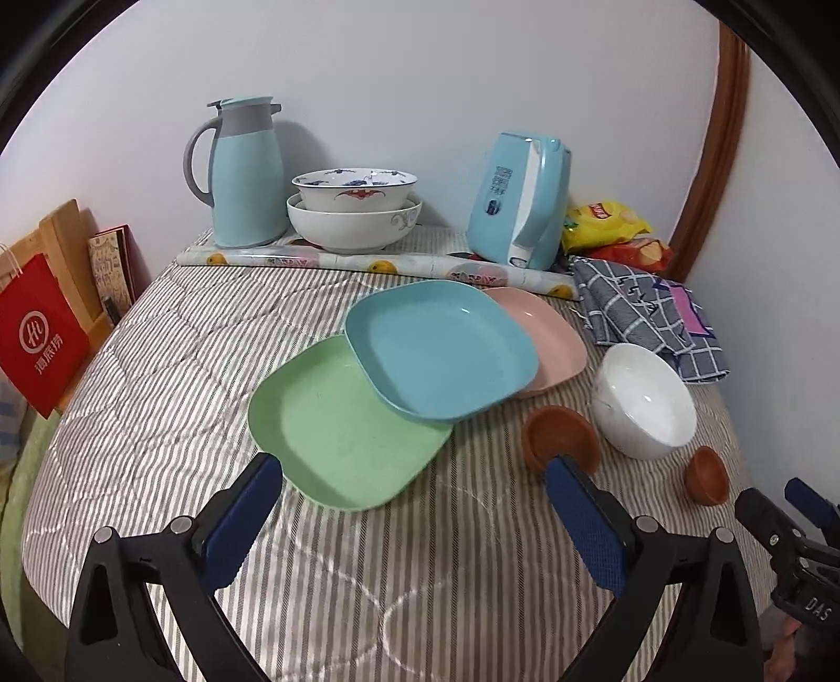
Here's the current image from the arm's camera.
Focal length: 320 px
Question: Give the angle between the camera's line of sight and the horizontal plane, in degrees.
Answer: approx. 43 deg

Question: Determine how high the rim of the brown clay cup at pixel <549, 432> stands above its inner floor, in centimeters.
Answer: approx. 2.1 centimetres

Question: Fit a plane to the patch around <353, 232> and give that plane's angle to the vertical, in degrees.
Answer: approx. 13 deg

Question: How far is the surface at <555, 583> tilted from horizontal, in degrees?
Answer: approx. 0 deg

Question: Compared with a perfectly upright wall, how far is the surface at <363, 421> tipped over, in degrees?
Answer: approx. 84 deg

